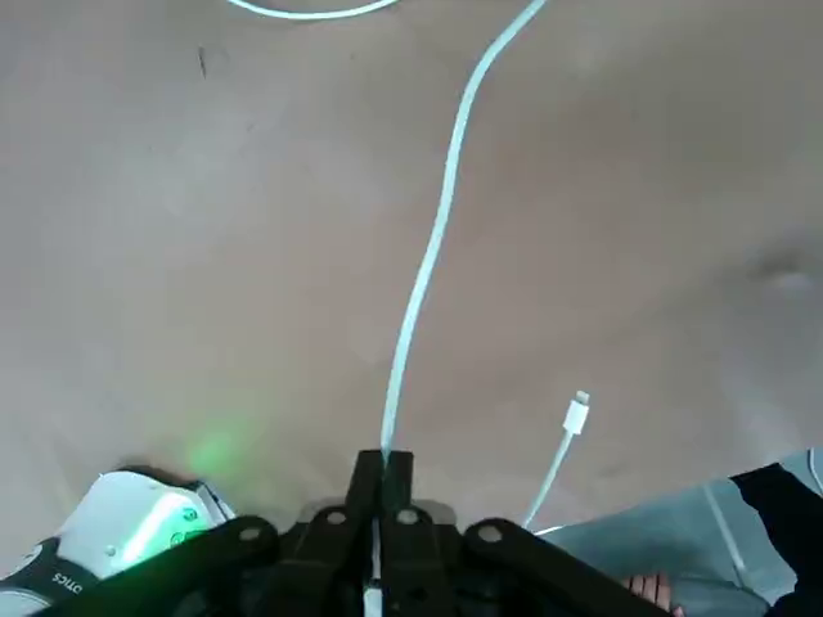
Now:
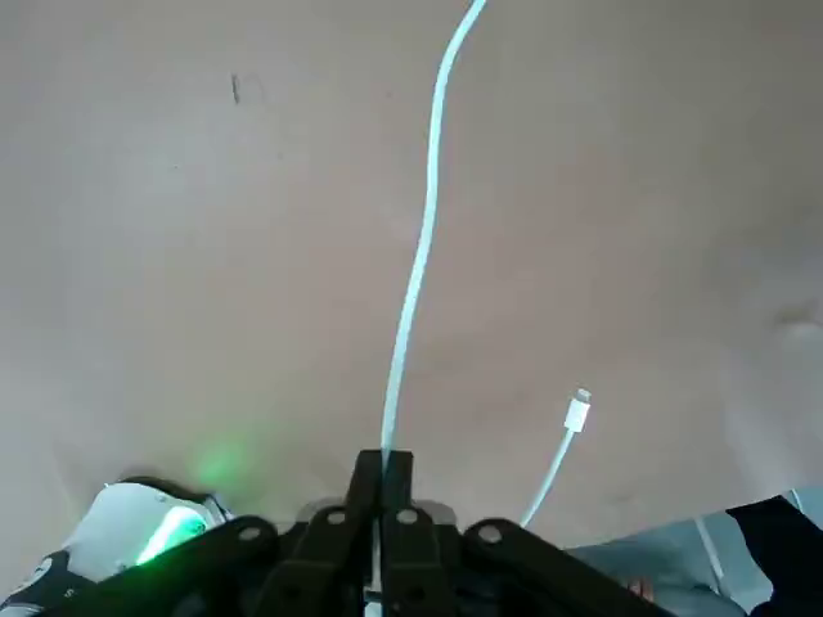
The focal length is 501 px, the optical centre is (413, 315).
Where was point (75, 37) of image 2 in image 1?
[44, 16]
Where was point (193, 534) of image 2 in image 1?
[186, 523]
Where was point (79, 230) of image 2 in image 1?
[60, 215]
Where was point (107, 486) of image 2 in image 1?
[101, 475]
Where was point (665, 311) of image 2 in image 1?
[651, 267]
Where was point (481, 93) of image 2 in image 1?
[448, 47]
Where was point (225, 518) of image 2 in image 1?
[220, 508]
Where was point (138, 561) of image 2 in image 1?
[128, 547]
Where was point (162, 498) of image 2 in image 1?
[153, 485]
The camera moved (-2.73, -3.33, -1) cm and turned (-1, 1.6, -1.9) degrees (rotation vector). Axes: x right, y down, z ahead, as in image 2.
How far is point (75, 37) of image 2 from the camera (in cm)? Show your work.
Same point in image 1: (44, 16)
Lens distortion: small
Without the rotation = (44, 16) rotated by (1, -1.6, 1.9) degrees = (28, -15)
Disparity in y = -15 - 37 = -52 px
Pixels from centre = -15 - 315 = -330 px
Depth = (focal length * move down - pixels from centre * move ahead) / disparity = (501 * (-3.33) - (-330) * (-1)) / (-52) = (-1668.33 - 330) / (-52) = -1998.33 / (-52) = 38.4 cm
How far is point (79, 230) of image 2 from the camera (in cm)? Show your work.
Same point in image 1: (60, 215)
Lens distortion: small
Without the rotation = (60, 215) rotated by (1, -1.6, 1.9) degrees = (41, 192)
Disparity in x = 41 - 79 = -38 px
Pixels from centre = 41 - 413 = -372 px
Depth = (focal length * move right - pixels from centre * move ahead) / disparity = (501 * (-2.73) - (-372) * (-1)) / (-38) = (-1367.73 - 372) / (-38) = -1739.73 / (-38) = 45.8 cm
